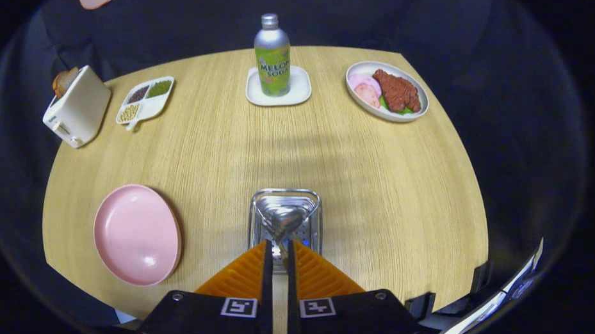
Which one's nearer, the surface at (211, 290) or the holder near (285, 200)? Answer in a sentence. Weighing the surface at (211, 290) against the holder near (285, 200) for camera distance, the nearer is the surface at (211, 290).
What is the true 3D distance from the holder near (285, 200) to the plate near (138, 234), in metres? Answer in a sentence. The vector from the holder near (285, 200) to the plate near (138, 234) has a length of 0.27 m.
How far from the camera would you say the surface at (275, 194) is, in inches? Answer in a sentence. Measured from the camera, the surface at (275, 194) is 12 in away.
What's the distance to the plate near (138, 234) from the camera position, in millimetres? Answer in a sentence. The range from the camera to the plate near (138, 234) is 265 mm.
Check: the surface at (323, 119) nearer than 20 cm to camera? No.
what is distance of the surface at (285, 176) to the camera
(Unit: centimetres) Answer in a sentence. The surface at (285, 176) lies at roughly 32 cm from the camera.
